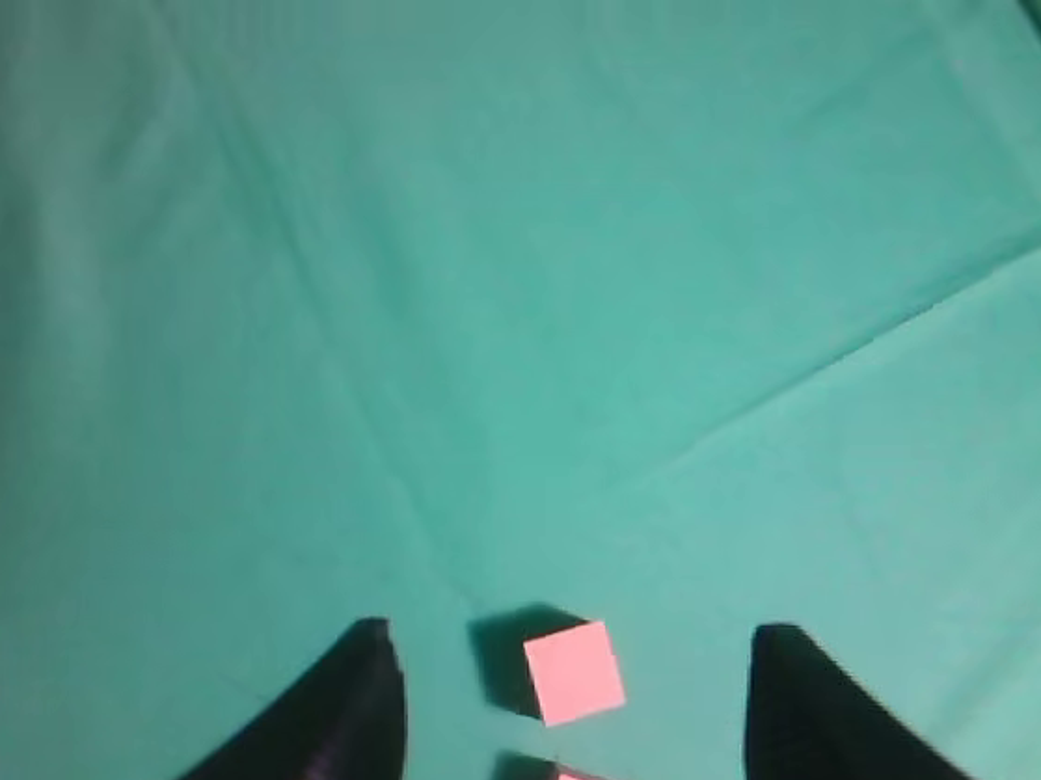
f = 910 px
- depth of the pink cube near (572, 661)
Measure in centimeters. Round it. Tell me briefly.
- Seen from the camera, the pink cube near (572, 661) lies at a depth of 34 centimeters.
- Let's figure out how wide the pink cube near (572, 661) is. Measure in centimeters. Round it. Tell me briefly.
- The true width of the pink cube near (572, 661) is 3 centimeters.
